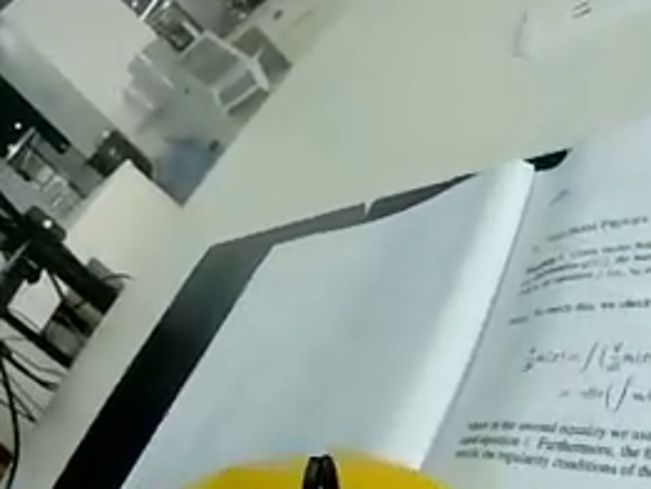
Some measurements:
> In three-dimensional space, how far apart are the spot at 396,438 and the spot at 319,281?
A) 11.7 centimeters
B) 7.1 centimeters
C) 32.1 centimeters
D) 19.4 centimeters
A
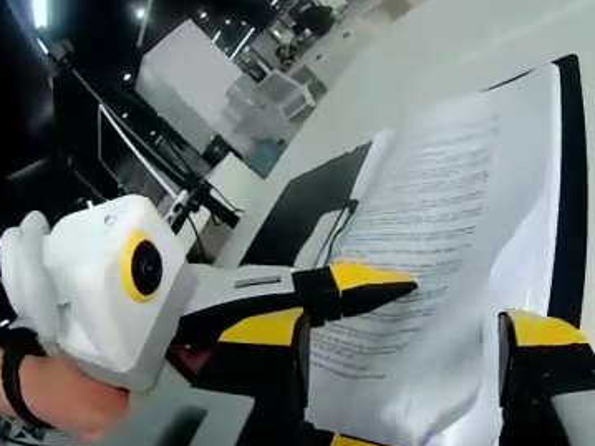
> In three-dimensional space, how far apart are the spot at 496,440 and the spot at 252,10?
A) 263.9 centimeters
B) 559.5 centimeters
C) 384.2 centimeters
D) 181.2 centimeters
B
